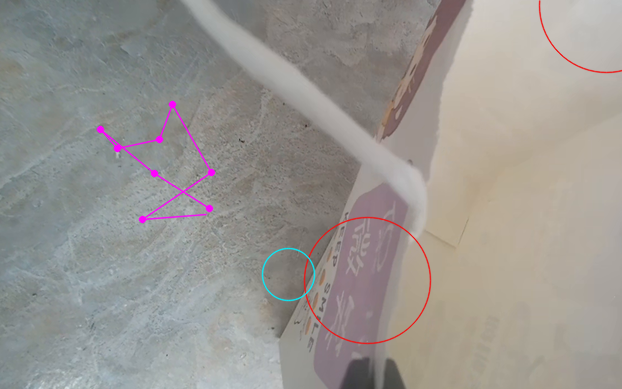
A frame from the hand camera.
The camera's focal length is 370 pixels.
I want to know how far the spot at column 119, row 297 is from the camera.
Estimated at 30.6 cm.
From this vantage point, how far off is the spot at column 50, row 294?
Its depth is about 29.5 cm.
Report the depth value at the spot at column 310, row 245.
About 34.6 cm.
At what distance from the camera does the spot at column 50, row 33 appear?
I'd estimate 29.1 cm.
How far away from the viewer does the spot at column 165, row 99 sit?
Its depth is about 31.2 cm.
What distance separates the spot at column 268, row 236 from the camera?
Close to 33.5 cm.
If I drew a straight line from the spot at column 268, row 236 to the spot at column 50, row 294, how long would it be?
Just about 14.9 cm.
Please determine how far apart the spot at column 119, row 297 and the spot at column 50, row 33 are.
About 18.3 cm, straight-line.
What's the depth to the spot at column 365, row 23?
Depth: 36.0 cm.
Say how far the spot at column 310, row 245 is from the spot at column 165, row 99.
About 16.3 cm apart.
